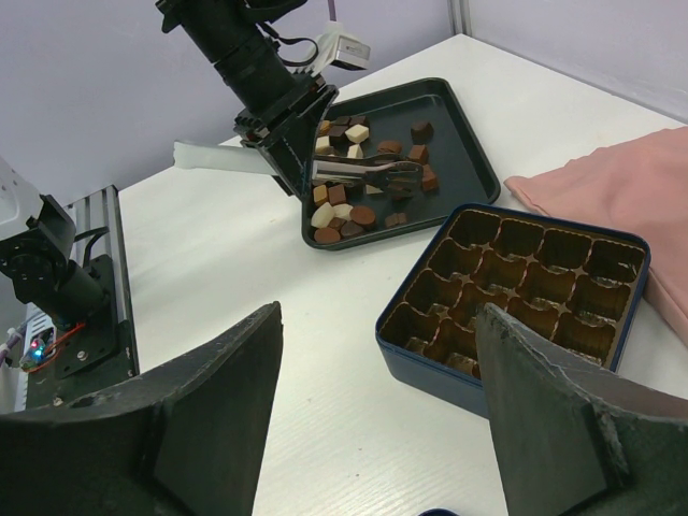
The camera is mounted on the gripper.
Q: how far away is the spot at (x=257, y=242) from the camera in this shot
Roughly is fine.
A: 61 centimeters
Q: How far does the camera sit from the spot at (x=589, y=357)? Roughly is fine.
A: 36 centimeters
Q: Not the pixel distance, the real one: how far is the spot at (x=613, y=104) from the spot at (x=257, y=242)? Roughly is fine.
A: 52 centimeters
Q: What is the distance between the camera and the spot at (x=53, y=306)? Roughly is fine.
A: 55 centimeters
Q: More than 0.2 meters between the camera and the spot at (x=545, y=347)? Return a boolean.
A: false
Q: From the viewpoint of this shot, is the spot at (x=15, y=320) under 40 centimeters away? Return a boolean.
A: false
